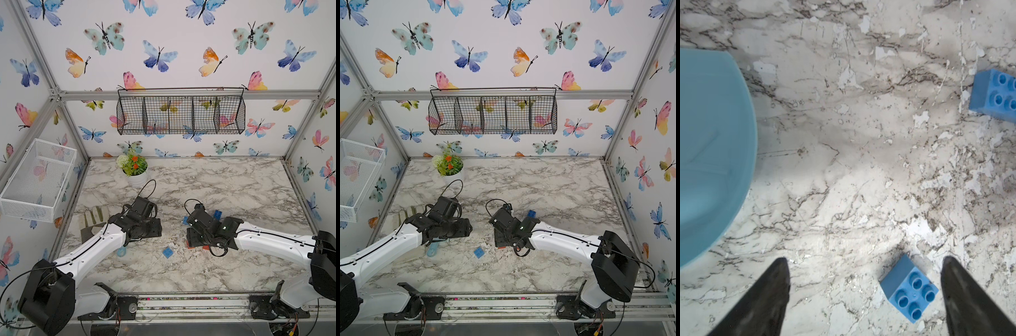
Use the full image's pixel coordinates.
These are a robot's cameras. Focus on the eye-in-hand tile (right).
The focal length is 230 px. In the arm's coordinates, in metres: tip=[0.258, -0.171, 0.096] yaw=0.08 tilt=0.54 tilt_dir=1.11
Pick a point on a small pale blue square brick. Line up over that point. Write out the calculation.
Small pale blue square brick: pixel (910, 286)
Where the gripper would land: (828, 205)
Gap right in the picture ≈ 0.060 m
Gap up in the picture ≈ -0.059 m
Picture right, in the arm's axes = (cos(yaw), sin(yaw)) = (cos(0.08), sin(0.08)) = (0.997, 0.080)
Picture up, in the arm's axes = (-sin(yaw), cos(yaw)) = (-0.080, 0.997)
Move = gap right × picture right + gap up × picture up = 0.060 × (0.997, 0.080) + (-0.059) × (-0.080, 0.997) = (0.065, -0.054) m
Target = tip + move = (0.258, -0.171) + (0.065, -0.054) = (0.323, -0.225) m
Distance to move = √(0.065² + (-0.054)²) = 0.085 m
Lined up before moving (within 0.02 m)? 0.085 ≥ 0.02, so no
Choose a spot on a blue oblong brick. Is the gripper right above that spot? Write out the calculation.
Blue oblong brick: pixel (1007, 97)
Where the gripper would land: (828, 205)
Gap right in the picture ≈ 0.149 m
Gap up in the picture ≈ 0.081 m
Picture right, in the arm's axes = (cos(yaw), sin(yaw)) = (cos(0.08), sin(0.08)) = (0.997, 0.080)
Picture up, in the arm's axes = (-sin(yaw), cos(yaw)) = (-0.080, 0.997)
Move = gap right × picture right + gap up × picture up = 0.149 × (0.997, 0.080) + 0.081 × (-0.080, 0.997) = (0.142, 0.093) m
Target = tip + move = (0.258, -0.171) + (0.142, 0.093) = (0.400, -0.078) m
Distance to move = √(0.142² + 0.093²) = 0.170 m
Lined up (within 0.02 m)? 0.170 ≥ 0.02, so no
